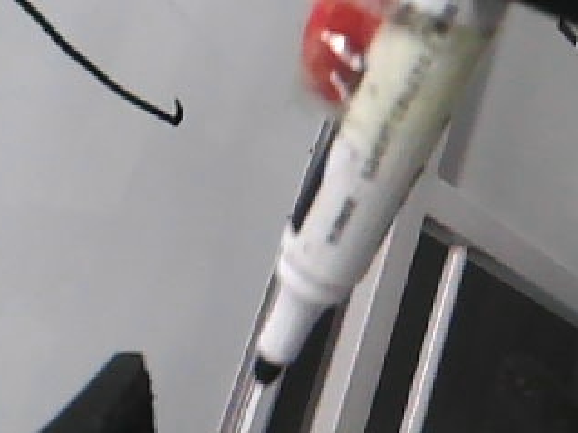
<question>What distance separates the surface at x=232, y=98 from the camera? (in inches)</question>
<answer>approx. 13.3 inches</answer>
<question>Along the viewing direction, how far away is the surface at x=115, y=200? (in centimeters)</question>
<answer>approx. 30.7 centimeters</answer>
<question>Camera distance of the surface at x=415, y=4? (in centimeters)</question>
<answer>approx. 11.4 centimeters</answer>
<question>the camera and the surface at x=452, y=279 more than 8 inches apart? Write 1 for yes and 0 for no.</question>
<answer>1</answer>
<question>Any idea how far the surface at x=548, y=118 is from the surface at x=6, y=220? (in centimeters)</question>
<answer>approx. 31.1 centimeters</answer>
